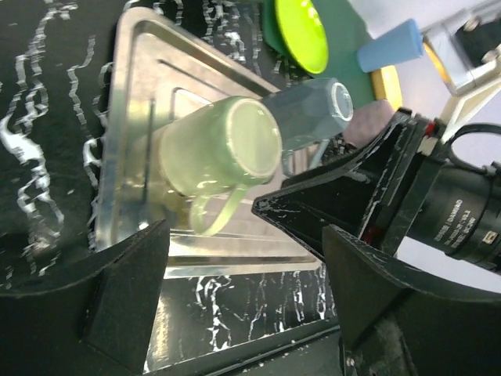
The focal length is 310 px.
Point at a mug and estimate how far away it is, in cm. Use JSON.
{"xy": [221, 149], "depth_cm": 24.5}
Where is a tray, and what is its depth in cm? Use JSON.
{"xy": [169, 74], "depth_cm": 31.9}
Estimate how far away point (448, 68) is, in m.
0.169
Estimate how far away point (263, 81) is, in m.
0.422
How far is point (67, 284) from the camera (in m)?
0.071
